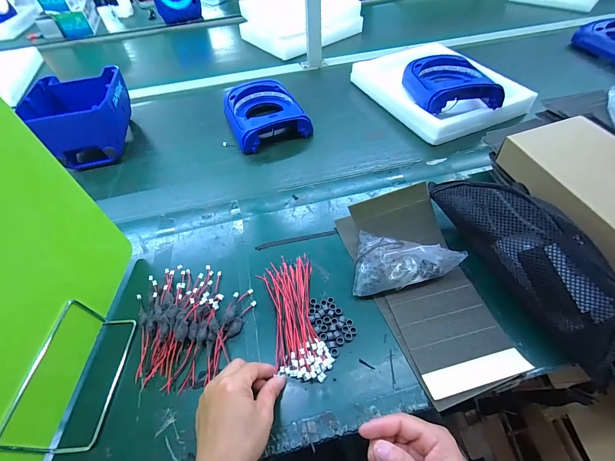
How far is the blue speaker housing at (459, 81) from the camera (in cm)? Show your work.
Opposite edges: (408, 93), (498, 83)
True size ≈ 21.4 cm
Size in pixels = √((498 − 408)² + (93 − 83)²) = 91 px
Focal length ≈ 290 px
Depth = focal length × true size / size in pixels = 290 × 21.4 / 91 = 68.2 cm
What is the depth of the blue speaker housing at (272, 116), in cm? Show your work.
Opposite edges: (229, 125), (300, 105)
True size ≈ 18.0 cm
Size in pixels = √((300 − 229)² + (125 − 105)²) = 74 px
Depth = focal length × true size / size in pixels = 290 × 18.0 / 74 = 70.5 cm
